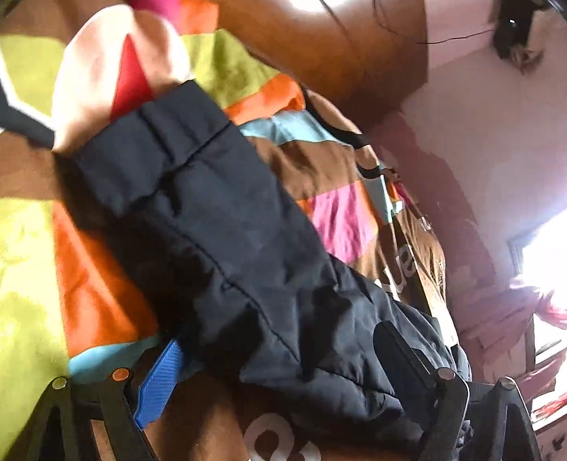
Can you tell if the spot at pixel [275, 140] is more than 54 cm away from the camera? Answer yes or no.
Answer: no
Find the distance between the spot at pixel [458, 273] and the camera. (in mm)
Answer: The spot at pixel [458, 273] sits about 1007 mm away.
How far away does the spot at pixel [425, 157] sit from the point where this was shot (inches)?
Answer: 41.0 in, roughly.
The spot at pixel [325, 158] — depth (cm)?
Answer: The depth is 28.7 cm.
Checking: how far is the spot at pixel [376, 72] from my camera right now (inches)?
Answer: The camera is 27.3 in from the spot at pixel [376, 72].
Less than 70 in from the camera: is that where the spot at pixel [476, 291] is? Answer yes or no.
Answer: yes
